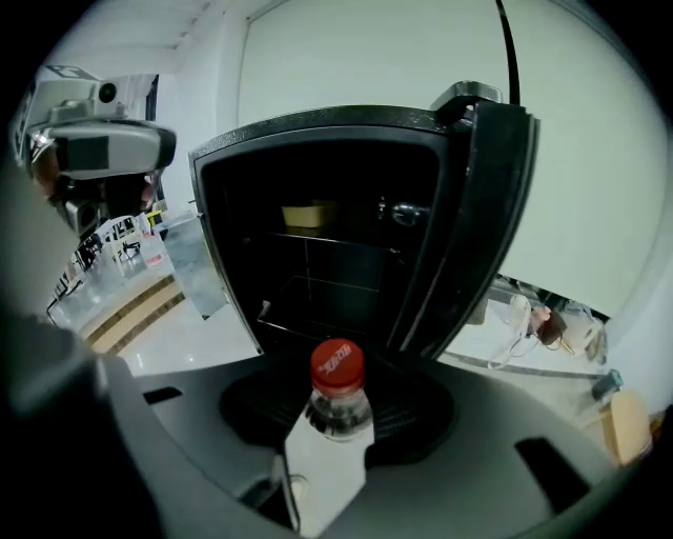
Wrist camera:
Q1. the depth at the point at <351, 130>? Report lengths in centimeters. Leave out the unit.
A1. 11.3

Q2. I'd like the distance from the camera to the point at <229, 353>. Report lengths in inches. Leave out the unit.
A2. 35.9

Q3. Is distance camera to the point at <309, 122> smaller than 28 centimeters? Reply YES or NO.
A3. YES

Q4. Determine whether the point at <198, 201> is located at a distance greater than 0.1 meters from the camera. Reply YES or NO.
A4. YES

